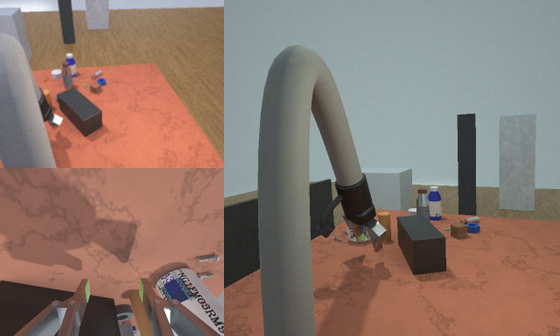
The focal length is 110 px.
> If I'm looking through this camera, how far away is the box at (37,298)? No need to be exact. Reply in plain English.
The box at (37,298) sits 0.16 metres from the camera.
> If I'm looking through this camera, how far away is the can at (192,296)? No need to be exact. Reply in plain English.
The can at (192,296) sits 0.17 metres from the camera.
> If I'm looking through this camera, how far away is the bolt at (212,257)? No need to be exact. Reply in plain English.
The bolt at (212,257) sits 0.19 metres from the camera.
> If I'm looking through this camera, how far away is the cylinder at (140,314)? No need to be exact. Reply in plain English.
The cylinder at (140,314) sits 0.21 metres from the camera.
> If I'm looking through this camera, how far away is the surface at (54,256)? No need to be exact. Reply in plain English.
The surface at (54,256) sits 0.14 metres from the camera.
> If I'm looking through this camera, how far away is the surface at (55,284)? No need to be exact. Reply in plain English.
The surface at (55,284) sits 0.18 metres from the camera.
